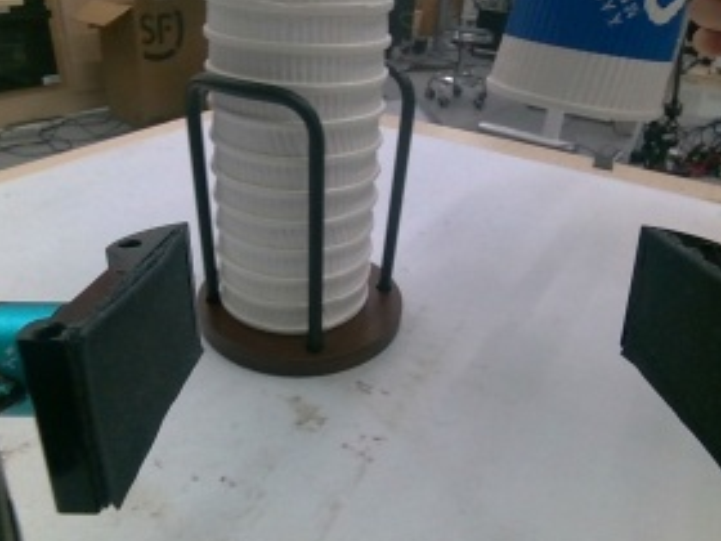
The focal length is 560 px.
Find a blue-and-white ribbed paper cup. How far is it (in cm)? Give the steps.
Pixel: (598, 21)
Opposite edges: (517, 3), (678, 37)
Size in pixels = sqrt((678 - 517)^2 + (37 - 3)^2) = 165 px
Actual size ≈ 6.4 cm
Depth = focal length * actual size / size in pixels = 560 * 6.4 / 165 = 21.7 cm
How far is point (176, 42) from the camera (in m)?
2.505
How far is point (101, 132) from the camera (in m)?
2.467
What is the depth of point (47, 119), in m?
2.577
